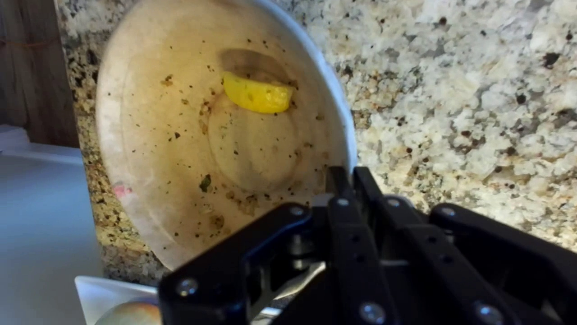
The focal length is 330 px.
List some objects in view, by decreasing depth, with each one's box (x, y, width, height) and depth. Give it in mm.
1. white square plate: [75, 276, 82, 49], 348 mm
2. yellow lemon wedge: [223, 72, 71, 42], 235 mm

